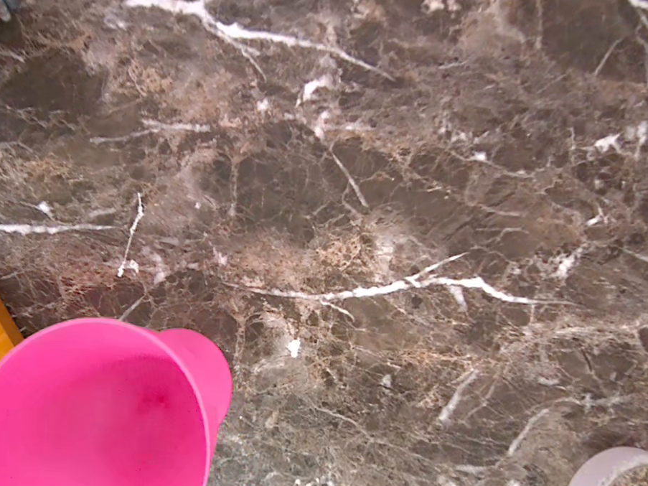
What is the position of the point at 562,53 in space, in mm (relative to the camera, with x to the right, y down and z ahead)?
(175, -129, 383)

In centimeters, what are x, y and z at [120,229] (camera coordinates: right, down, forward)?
(-14.1, -0.8, 32.5)

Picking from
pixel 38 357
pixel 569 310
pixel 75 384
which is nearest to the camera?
pixel 38 357

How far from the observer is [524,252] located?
1.173ft

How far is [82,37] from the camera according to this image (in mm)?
342

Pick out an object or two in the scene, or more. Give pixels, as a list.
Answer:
- upright pink glass (85, 453)

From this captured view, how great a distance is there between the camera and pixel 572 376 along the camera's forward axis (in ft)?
1.144

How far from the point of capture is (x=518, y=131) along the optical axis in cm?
37.0

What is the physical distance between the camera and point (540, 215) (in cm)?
36.3

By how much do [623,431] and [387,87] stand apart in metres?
0.284

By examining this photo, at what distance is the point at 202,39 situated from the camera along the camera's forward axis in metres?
0.352

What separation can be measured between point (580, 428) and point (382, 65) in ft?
0.919

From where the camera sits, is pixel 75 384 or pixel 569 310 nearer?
pixel 75 384

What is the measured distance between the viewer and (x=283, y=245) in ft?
1.106

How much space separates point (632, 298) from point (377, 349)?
0.190m

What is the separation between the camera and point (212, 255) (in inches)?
13.00

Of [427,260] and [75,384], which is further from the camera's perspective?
[427,260]

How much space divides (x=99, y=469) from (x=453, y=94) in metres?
0.321
